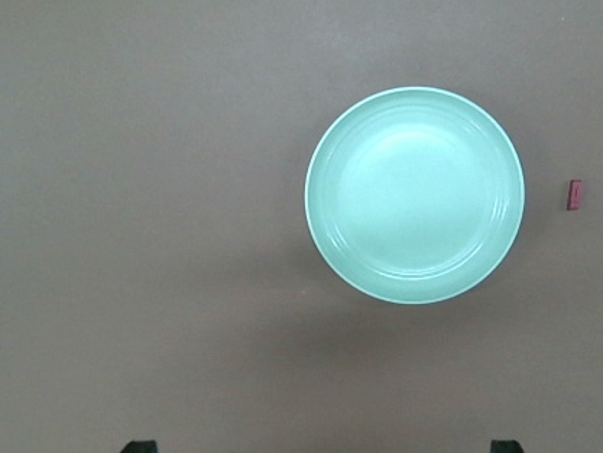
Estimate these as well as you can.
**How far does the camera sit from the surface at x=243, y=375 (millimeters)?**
574

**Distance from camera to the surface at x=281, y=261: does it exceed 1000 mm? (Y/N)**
N

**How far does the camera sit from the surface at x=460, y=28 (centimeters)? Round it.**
49

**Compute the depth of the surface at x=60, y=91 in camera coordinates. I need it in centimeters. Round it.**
54

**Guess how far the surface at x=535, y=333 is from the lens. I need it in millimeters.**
532

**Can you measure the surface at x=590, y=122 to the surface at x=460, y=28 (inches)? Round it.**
6

